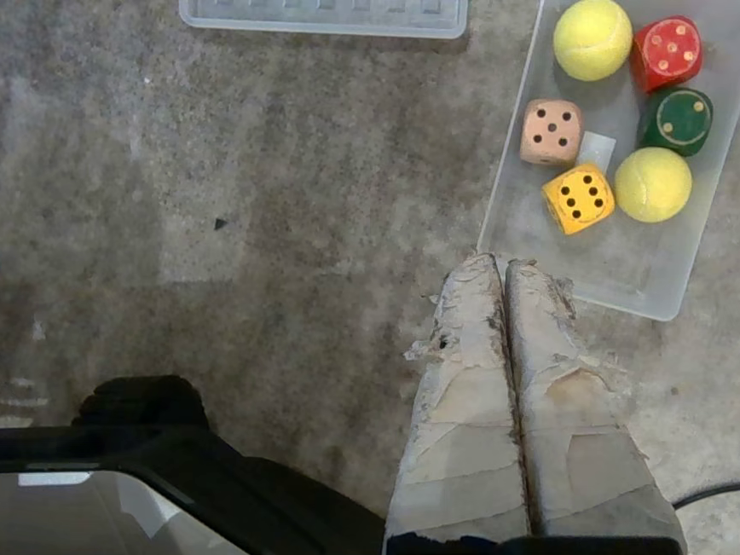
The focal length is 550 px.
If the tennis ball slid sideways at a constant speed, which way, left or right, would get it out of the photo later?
left
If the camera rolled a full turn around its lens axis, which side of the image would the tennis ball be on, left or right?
right
